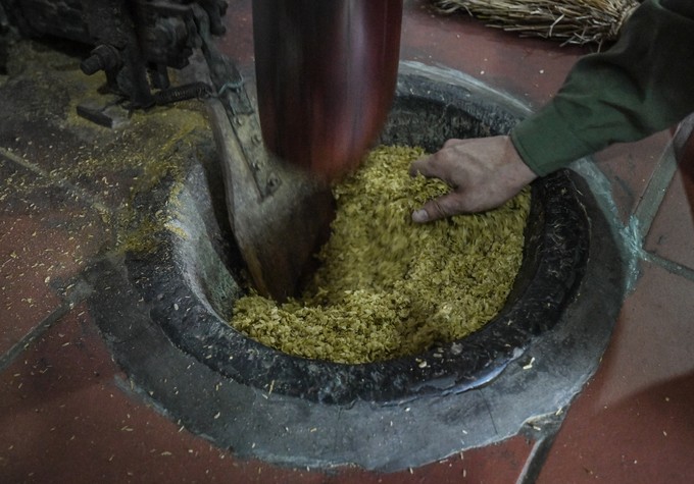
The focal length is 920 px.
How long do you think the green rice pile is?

13.0 inches.

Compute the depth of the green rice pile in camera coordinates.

39.9 inches.

